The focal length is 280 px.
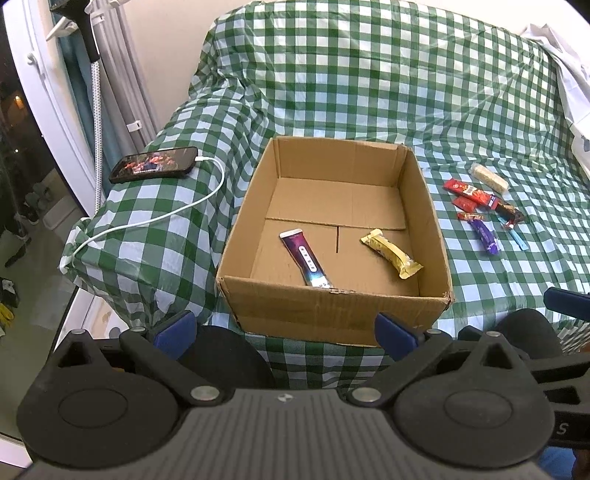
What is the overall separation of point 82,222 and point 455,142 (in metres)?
0.939

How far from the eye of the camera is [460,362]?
0.250 ft

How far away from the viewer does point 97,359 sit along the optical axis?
2.56 inches

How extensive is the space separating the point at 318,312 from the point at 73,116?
3.477ft

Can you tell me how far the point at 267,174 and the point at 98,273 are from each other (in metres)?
0.338

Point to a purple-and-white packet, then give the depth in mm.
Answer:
[304, 257], 425 mm

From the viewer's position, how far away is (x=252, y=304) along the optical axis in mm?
332

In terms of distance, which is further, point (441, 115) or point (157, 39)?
point (157, 39)

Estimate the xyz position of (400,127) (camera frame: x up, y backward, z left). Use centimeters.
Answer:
(34.7, -69.6, -32.9)

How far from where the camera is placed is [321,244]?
46.5 cm

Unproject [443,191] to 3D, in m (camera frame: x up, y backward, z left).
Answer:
(0.132, -0.572, -0.372)

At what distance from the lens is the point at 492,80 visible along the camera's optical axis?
56.3 centimetres

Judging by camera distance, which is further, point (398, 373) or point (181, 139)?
point (181, 139)

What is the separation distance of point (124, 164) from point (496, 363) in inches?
21.33

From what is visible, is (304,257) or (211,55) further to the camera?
(211,55)

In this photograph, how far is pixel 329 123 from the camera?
2.417ft

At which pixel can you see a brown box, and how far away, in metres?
(334, 314), 0.318 metres

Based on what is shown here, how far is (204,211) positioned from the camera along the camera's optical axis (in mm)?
424

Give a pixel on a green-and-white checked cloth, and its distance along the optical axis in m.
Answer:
(369, 81), 0.655 m

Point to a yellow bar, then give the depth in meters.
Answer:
[392,253], 0.401 meters

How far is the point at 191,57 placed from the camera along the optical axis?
791mm
